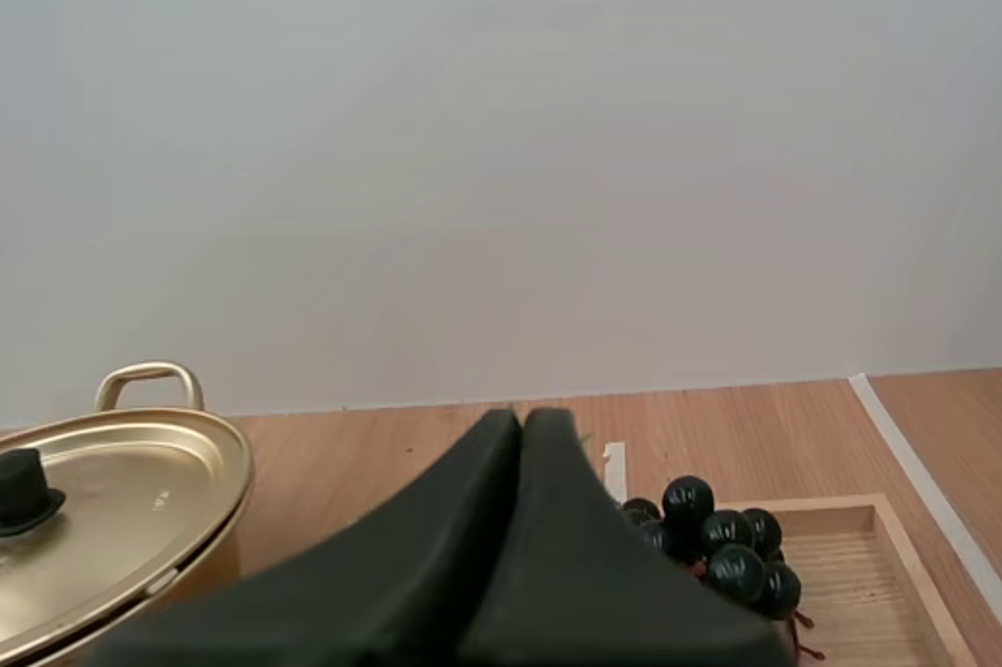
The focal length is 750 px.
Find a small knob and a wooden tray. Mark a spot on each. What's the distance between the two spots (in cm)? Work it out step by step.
Small knob: at (22, 501), depth ≈ 29.6 cm
Wooden tray: at (886, 633), depth ≈ 30.0 cm
Gap in the image plane ≈ 35.0 cm
Depth gap = 30.0 - 29.6 = 0.4 cm
Total distance = √(gap in the image plane² + depth gap²) = √(35.0² + 0.4²) = 35.0 cm
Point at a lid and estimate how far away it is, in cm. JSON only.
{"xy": [105, 501], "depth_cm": 31.2}
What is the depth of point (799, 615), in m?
0.310
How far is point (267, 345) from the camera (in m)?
0.506
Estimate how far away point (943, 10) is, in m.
0.432
